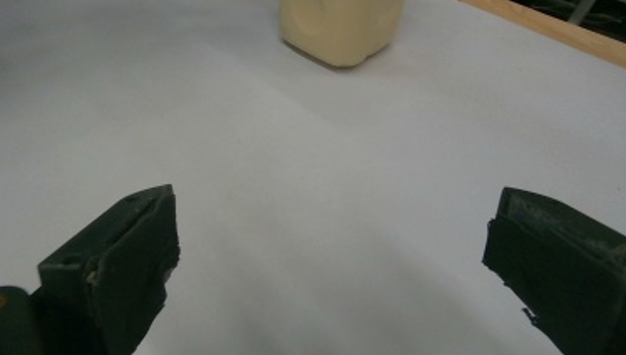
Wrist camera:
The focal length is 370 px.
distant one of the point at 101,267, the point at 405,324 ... the point at 405,324
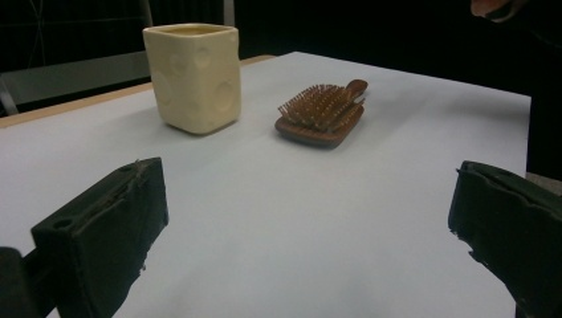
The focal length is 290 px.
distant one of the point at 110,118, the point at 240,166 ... the point at 110,118
